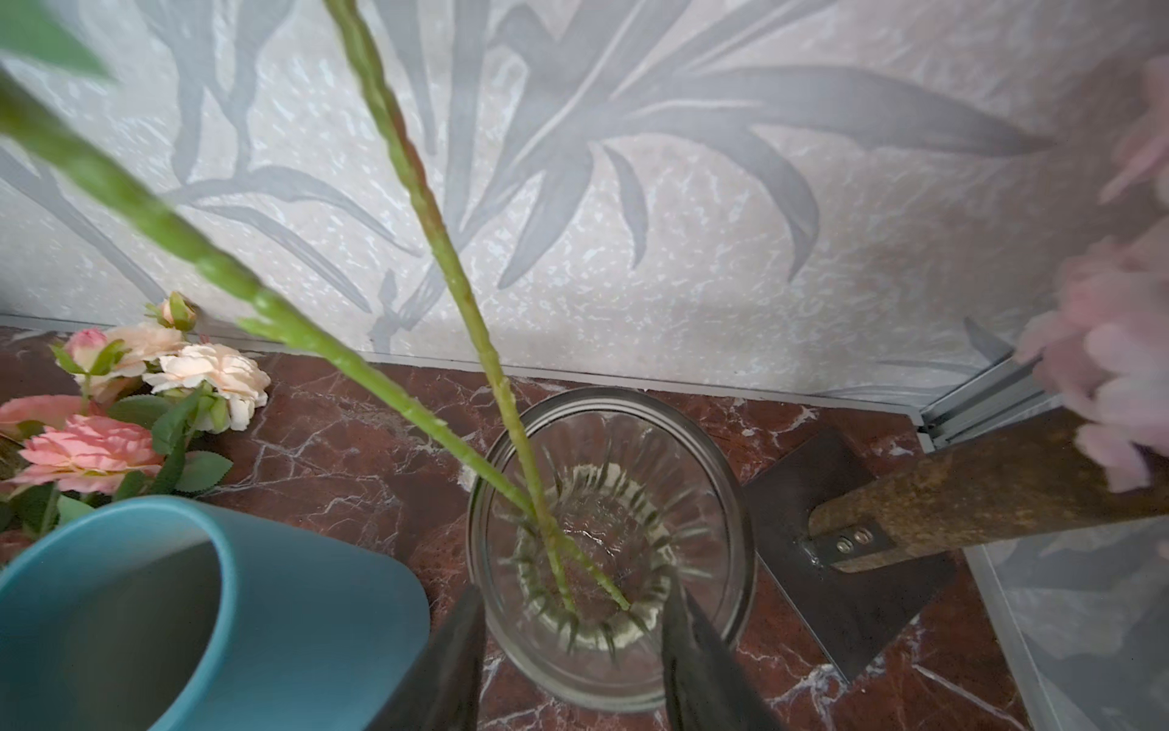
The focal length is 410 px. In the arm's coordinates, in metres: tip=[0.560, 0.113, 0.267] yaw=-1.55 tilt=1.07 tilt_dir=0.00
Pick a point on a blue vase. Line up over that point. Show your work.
Blue vase: pixel (290, 633)
Spot straight below the gripper: (556, 653)
Offset right in the picture ~ -0.094 m
Offset up in the picture ~ -0.003 m
Picture right, in the arm's axes = (cos(yaw), sin(yaw)) = (cos(-1.55), sin(-1.55)) = (0.021, -1.000)
Picture up, in the arm's axes = (-sin(yaw), cos(yaw)) = (1.000, 0.021)
Move = offset right * picture right + offset up * picture up = -0.094 * (0.021, -1.000) + (-0.003) * (1.000, 0.021) = (-0.005, 0.094) m
New position = tip + move = (0.560, 0.113) + (-0.005, 0.094) = (0.555, 0.207) m
Distance to move = sqrt((-0.005)**2 + 0.094**2) = 0.094 m
Lined up before moving (within 0.02 m)? 0.094 >= 0.02, so no
